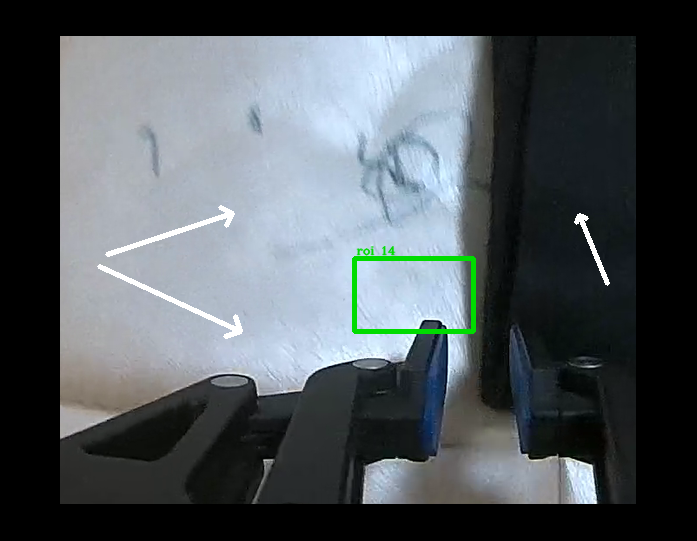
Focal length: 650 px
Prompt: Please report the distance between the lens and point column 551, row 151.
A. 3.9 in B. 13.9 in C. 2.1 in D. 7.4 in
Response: D

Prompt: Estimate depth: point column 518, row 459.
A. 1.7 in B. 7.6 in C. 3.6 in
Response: B

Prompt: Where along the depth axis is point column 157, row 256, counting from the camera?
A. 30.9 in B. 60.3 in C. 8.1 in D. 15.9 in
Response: C

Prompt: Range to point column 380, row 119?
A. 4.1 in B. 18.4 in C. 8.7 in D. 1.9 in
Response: C

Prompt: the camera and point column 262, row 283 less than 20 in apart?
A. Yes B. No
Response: A

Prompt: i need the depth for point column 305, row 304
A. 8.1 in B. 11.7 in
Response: A

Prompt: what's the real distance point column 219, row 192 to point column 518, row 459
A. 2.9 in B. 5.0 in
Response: B

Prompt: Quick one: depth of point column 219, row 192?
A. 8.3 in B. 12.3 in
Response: A

